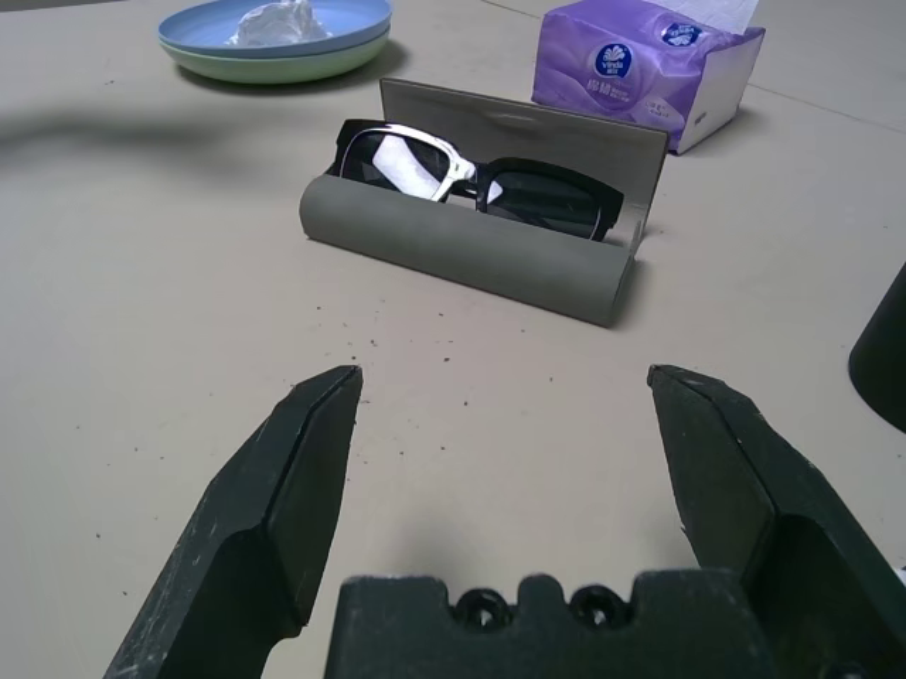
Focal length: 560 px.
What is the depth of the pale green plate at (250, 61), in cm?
42.5
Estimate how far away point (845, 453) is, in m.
0.183
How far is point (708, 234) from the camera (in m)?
0.284
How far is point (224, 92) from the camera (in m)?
0.405
